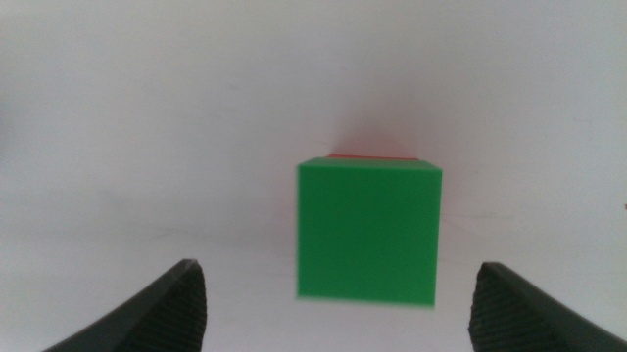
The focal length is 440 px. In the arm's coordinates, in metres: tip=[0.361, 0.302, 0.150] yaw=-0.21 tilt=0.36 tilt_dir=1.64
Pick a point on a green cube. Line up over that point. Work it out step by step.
Green cube: pixel (367, 230)
Spot straight below the gripper: (339, 275)
Error right in the image ~ 0.009 m
Error up in the image ~ 0.015 m
Image right, in the arm's axes = (cos(yaw), sin(yaw)) = (cos(-0.21), sin(-0.21)) = (0.978, -0.208)
Image up, in the arm's axes = (-sin(yaw), cos(yaw)) = (0.208, 0.978)
Move = error right * image right + error up * image up = 0.009 * (0.978, -0.208) + 0.015 * (0.208, 0.978) = (0.012, 0.013) m
Target = tip + move = (0.361, 0.302) + (0.012, 0.013) = (0.373, 0.315) m
Distance to move = sqrt(0.012**2 + 0.013**2) = 0.018 m
Lined up before the move (within 0.02 m)? 0.018 < 0.02, so yes
